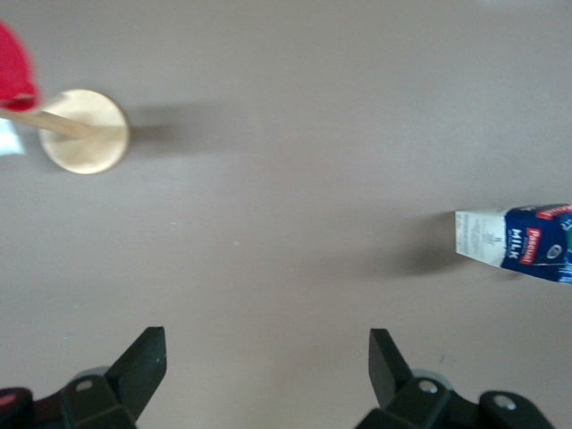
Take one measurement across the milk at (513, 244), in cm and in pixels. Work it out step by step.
Real span ~ 8.5 cm
Edge pixels: (513, 207), (513, 271)
Span in the image = 271 - 207 = 64 px
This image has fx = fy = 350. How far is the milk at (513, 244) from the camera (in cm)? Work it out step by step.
Distance = focal length * real span / span in the image = 350 * 8.5 / 64 = 46.5 cm
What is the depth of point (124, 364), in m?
0.12
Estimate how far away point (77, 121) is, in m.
0.49
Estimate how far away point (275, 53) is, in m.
0.53
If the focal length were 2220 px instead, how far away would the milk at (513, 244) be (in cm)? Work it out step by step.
Distance = focal length * real span / span in the image = 2220 * 8.5 / 64 = 294.8 cm
